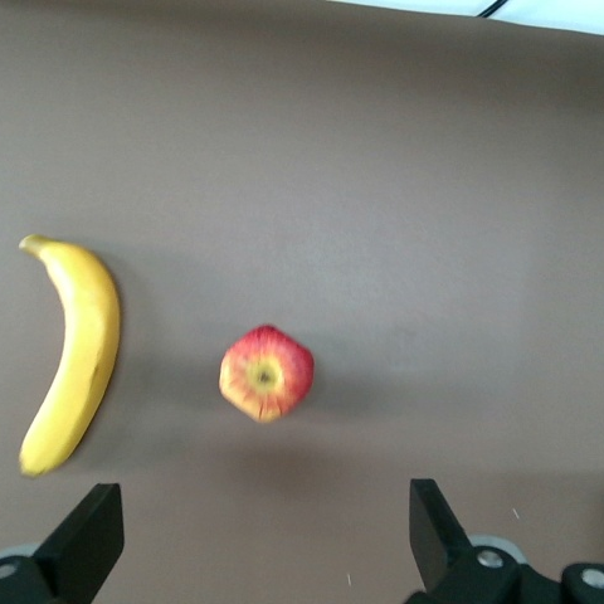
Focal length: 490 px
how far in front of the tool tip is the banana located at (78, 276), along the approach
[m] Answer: 0.219 metres
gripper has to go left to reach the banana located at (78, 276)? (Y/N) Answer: Y
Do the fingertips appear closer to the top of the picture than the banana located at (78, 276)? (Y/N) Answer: N
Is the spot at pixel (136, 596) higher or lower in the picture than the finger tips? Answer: Lower
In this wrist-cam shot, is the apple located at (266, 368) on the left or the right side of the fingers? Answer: Left
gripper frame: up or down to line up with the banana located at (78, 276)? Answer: Up
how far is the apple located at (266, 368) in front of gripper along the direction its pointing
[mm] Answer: 181 millimetres
